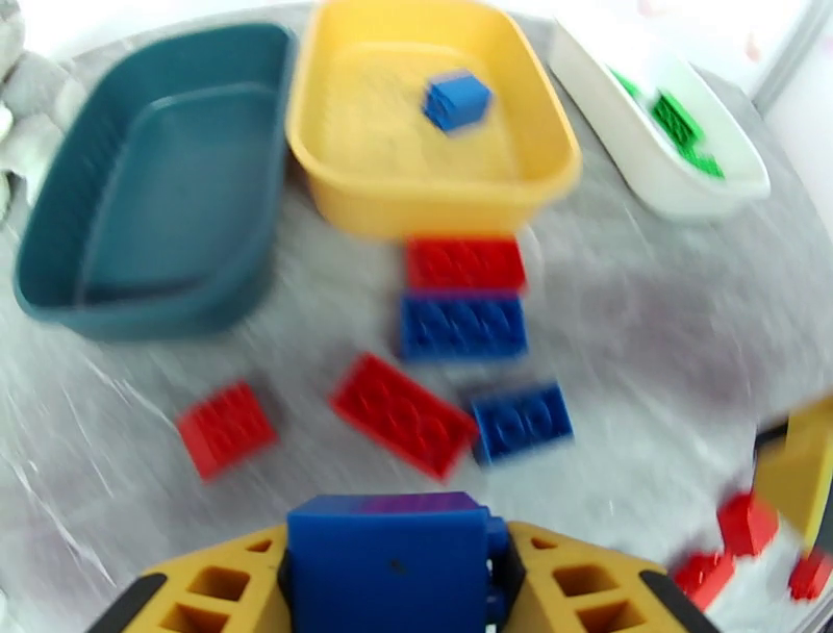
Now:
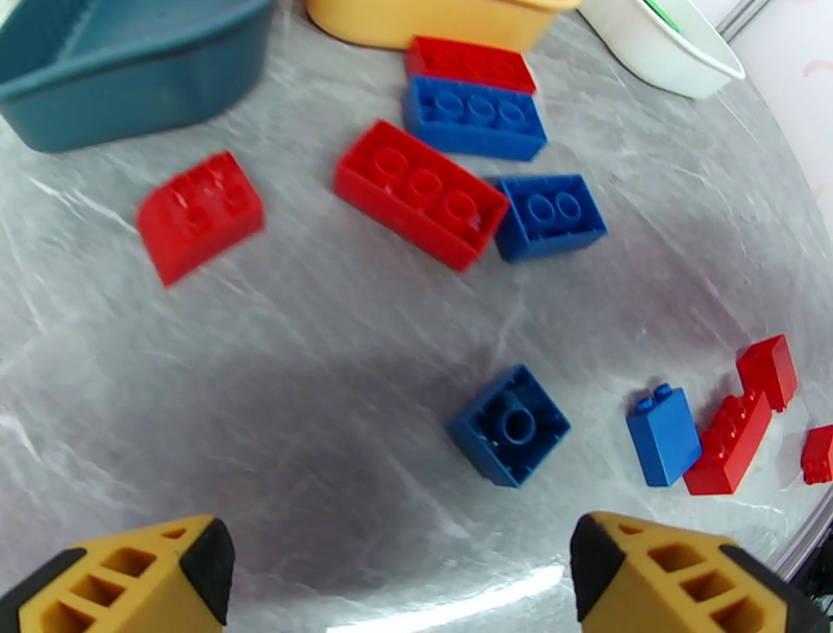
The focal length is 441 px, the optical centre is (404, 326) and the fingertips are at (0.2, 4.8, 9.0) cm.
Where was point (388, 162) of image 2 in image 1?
[371, 396]
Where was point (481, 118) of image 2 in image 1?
[463, 331]
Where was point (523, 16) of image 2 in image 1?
[511, 210]
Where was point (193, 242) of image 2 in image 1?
[222, 460]
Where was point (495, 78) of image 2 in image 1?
[485, 279]
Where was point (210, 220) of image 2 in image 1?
[234, 443]
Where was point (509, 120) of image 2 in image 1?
[491, 330]
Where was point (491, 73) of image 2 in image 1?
[482, 273]
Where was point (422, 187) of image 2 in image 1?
[399, 416]
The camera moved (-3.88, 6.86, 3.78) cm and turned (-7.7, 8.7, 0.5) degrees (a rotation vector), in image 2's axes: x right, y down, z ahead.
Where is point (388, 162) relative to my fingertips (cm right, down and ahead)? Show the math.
Same point in image 1: (371, 396)
Lens distortion: small
Without the rotation = (371, 396) rotated by (7.7, -8.7, -0.5) degrees = (303, 338)
Parallax in y = 338 − 162 = 176 px
Pixels from centre = 338 − 326 = 12 px
Depth = (focal length × move down − pixels from centre × move ahead) / parallax = (441 × 6.86 − 12 × 3.78) / 176 = (3025.26 − 45.36) / 176 = 2979.9 / 176 = 16.9 cm
Right of the camera ≈ -0.6 cm
Down from the camera ≈ -6.6 cm
Offset = (right, down, depth) − fingertips = (-0.6, -6.6, 16.9) − (0.2, 4.8, 9.0) = (-0.8, -11.4, 7.9) cm
Between the fingers? no
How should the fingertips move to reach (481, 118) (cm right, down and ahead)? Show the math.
Same point in image 1: (463, 331)
Lens distortion: too large to triangulate
Depth ≈ 17.9 cm
Right of the camera ≈ 3.5 cm
Down from the camera ≈ -9.4 cm
Offset = (right, down, depth) − fingertips = (3.5, -9.4, 17.9) − (0.2, 4.8, 9.0) = (3.3, -14.2, 8.9) cm
Between the fingers? no
